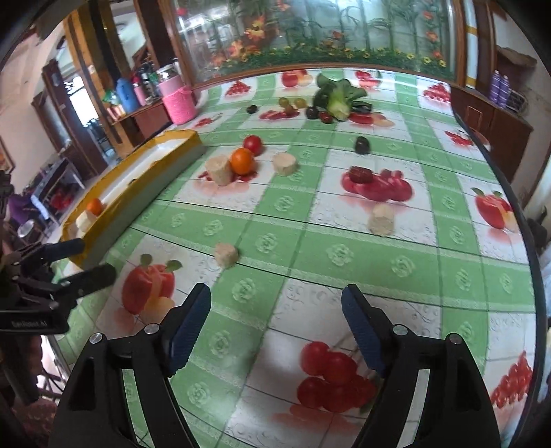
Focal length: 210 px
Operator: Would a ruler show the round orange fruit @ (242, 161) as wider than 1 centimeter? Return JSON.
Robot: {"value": true}
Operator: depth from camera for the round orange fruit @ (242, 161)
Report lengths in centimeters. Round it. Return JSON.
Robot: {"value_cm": 25}
